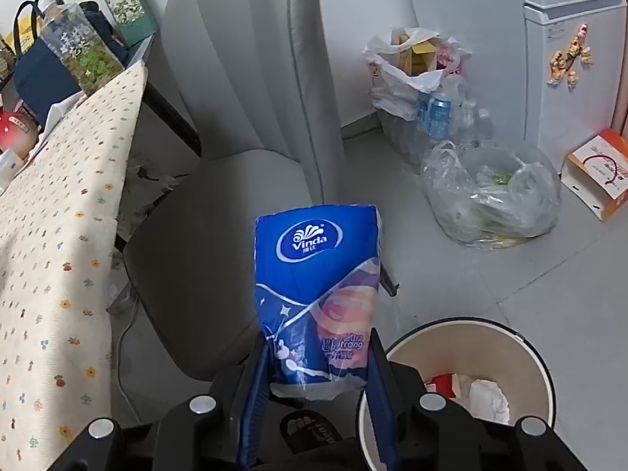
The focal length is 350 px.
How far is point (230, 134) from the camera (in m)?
0.673
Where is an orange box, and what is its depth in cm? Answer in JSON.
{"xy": [605, 170], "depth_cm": 70.9}
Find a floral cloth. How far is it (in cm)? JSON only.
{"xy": [28, 307], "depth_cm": 19.2}
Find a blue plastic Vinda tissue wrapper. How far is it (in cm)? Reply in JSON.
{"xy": [315, 257], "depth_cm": 12.2}
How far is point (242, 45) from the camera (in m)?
0.499
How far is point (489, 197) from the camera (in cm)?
73.7
